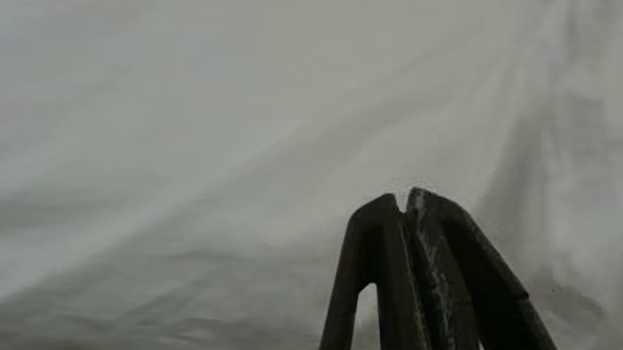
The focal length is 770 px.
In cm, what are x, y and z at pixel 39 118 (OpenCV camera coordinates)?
(-15.3, -3.1, 45.5)

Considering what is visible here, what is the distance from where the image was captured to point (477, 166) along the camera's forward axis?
398mm

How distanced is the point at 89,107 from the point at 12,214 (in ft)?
0.242

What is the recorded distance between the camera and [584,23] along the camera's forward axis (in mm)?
408

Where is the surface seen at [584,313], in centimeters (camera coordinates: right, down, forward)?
(12.0, 6.1, 32.7)

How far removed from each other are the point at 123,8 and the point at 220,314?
0.204 metres

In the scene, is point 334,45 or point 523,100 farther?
point 334,45

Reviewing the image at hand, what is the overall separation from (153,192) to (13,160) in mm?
86

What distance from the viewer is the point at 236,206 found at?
1.346 feet

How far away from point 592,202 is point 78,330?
28.6 cm

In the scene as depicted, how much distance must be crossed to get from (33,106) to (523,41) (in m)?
0.283

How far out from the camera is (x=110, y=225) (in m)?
0.424

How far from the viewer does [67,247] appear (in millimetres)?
429

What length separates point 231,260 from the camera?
40.6cm

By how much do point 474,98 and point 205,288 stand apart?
0.589 feet

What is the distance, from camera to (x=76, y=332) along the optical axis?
439 mm

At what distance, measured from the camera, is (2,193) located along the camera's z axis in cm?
44.3

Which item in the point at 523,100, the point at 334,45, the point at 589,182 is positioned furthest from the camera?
the point at 334,45

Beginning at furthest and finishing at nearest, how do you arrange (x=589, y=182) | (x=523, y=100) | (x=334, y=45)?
(x=334, y=45) > (x=523, y=100) > (x=589, y=182)

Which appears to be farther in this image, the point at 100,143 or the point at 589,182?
the point at 100,143

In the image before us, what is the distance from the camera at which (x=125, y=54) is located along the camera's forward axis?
47.3cm

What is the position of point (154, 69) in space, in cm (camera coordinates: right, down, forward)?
(-9.0, -6.0, 46.5)

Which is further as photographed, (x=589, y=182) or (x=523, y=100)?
(x=523, y=100)
